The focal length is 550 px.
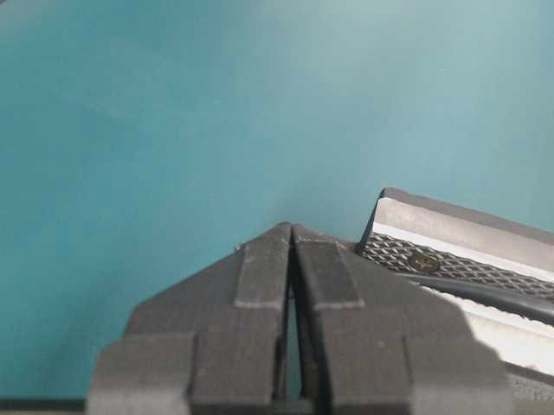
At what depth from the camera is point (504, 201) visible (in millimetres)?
274

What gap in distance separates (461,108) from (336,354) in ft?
0.837

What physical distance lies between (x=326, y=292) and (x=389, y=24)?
11.38 inches

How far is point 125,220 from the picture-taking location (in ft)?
0.794

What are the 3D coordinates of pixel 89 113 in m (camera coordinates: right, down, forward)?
(-0.090, -0.046, 0.278)

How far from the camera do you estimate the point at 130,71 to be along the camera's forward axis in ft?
0.984

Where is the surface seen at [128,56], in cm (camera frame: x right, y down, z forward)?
(-7.7, -8.2, 30.7)

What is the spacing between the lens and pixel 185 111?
286 millimetres

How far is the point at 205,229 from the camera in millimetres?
244

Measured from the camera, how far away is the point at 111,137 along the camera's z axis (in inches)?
10.63

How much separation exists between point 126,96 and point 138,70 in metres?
0.021

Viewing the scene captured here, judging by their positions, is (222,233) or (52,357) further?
(222,233)

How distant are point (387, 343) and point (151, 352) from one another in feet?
0.124

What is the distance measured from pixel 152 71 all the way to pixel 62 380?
0.565 ft

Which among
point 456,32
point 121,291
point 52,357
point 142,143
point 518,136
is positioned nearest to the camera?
point 52,357

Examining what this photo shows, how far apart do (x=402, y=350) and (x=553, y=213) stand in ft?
0.729

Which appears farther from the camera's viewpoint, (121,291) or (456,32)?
(456,32)

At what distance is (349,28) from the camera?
346 millimetres

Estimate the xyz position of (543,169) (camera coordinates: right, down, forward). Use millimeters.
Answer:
(146, -19, 291)

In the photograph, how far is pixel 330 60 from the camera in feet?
1.066

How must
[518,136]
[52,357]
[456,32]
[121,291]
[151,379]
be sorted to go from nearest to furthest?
1. [151,379]
2. [52,357]
3. [121,291]
4. [518,136]
5. [456,32]

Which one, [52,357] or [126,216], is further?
[126,216]

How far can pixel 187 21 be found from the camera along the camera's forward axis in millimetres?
332
